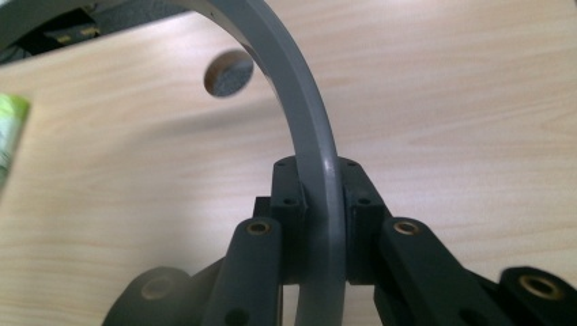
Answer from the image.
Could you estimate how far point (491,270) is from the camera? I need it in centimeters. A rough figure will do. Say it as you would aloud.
sixteen centimetres
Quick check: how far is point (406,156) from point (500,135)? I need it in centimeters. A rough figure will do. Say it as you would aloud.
six centimetres
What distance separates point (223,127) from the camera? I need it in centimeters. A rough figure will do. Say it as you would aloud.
twenty-five centimetres
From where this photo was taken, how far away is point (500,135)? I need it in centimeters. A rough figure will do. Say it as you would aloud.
eighteen centimetres
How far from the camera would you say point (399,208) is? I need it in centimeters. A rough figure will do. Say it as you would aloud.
eighteen centimetres
